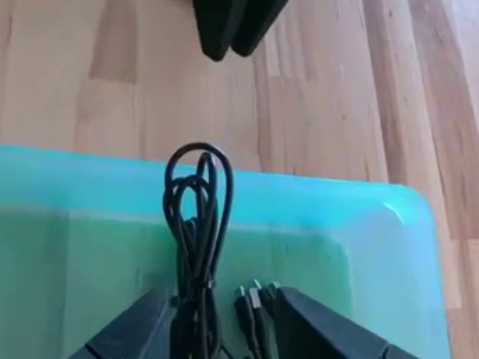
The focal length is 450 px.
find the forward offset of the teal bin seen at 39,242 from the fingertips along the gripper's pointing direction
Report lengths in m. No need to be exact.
About 0.14 meters

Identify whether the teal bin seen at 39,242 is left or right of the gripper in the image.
Left

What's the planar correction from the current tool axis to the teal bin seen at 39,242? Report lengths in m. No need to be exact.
Left by 0.09 meters, then down by 0.04 meters

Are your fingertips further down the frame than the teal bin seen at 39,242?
Yes

